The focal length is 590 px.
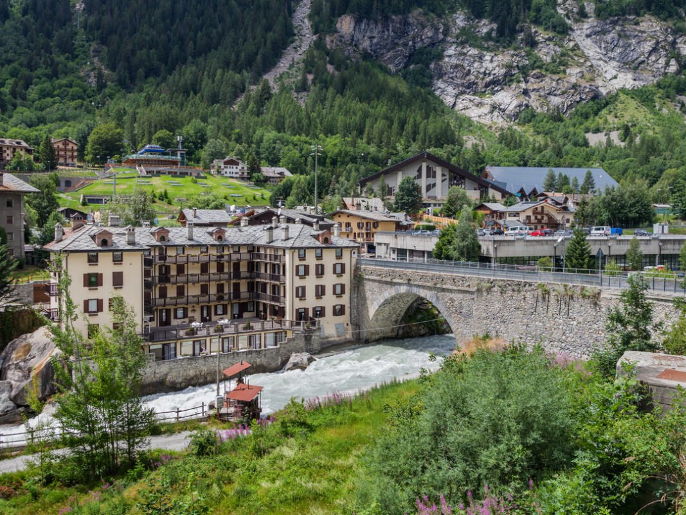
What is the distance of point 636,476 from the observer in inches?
404

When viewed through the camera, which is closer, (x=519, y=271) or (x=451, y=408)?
(x=451, y=408)

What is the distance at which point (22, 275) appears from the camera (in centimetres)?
5930

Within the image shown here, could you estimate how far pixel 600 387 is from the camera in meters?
13.0

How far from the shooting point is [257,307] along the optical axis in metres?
54.2

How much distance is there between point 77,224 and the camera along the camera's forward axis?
60.3 m

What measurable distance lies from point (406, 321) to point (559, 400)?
4069cm

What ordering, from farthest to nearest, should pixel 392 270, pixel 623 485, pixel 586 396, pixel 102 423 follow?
pixel 392 270
pixel 102 423
pixel 586 396
pixel 623 485

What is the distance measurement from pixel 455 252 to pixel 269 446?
1397 inches

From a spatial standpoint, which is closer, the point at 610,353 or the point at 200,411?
the point at 610,353

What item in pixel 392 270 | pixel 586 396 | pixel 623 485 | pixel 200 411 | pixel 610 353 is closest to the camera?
pixel 623 485

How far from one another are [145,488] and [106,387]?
4.79 meters

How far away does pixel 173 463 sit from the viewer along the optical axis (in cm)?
2510

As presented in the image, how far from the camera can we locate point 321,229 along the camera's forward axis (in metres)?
69.1

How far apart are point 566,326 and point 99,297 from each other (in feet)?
104

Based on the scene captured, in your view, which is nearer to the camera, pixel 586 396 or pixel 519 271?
pixel 586 396

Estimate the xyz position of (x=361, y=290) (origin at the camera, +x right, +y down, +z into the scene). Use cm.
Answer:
(168, 292, 5254)

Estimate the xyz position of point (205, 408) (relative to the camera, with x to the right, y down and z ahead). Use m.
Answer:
(-8.47, 9.29, 36.30)

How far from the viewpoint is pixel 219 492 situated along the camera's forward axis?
2158 centimetres

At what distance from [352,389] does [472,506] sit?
24.7m

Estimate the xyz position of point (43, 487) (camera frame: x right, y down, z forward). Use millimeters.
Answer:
(-12308, 9449, 24342)

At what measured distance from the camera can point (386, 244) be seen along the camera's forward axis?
244ft

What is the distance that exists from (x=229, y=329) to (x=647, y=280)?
2998 centimetres
